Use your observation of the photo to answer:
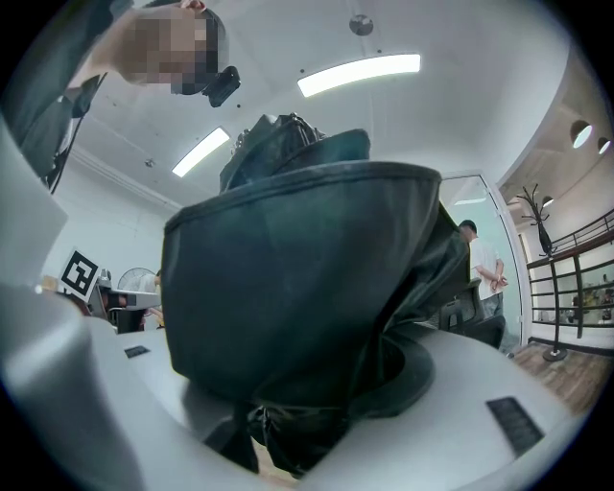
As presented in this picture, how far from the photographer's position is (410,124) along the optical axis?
153.4cm

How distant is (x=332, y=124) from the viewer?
5.750 feet

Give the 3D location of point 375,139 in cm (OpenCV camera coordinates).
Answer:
(94.0, -146.8, 168.0)

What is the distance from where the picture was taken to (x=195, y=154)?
4.321 feet

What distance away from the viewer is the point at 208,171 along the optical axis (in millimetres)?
2057

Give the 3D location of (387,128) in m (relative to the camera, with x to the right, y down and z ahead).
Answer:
(1.149, -1.700, 1.641)

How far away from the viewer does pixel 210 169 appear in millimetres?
2037

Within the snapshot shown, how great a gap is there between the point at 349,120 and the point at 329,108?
0.33 meters

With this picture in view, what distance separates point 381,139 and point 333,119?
740 mm

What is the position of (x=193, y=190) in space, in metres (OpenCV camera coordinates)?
(-2.204, -1.023, 2.257)

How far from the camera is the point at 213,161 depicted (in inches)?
76.23

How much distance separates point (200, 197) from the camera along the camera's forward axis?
242.5cm

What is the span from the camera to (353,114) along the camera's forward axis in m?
1.60

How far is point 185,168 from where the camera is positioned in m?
1.45
